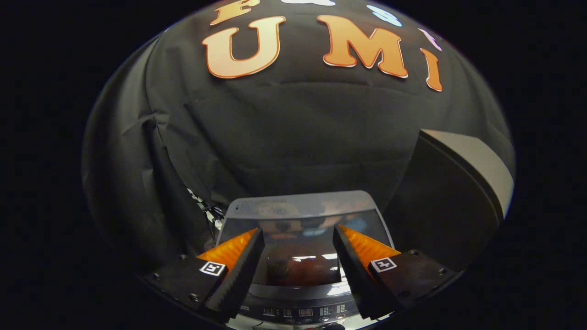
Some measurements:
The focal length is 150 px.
Question: Determine the additional camera distance of the spot at pixel 384,118 over the spot at pixel 241,242. Report lengths in centimetres.
Answer: 40

Question: how far the spot at pixel 384,118 from the spot at pixel 241,242
Report lengths in centimetres.
Answer: 67

Question: What is the depth value of the spot at pixel 334,85? Report lengths in centimetres.
Answer: 44

Question: Depth to the spot at pixel 331,189, please. Report lengths in centimetres.
Answer: 75

Question: How much more remote from the camera is the spot at pixel 225,185 than the spot at pixel 214,79? Report lengths in centimetres.
Answer: 33

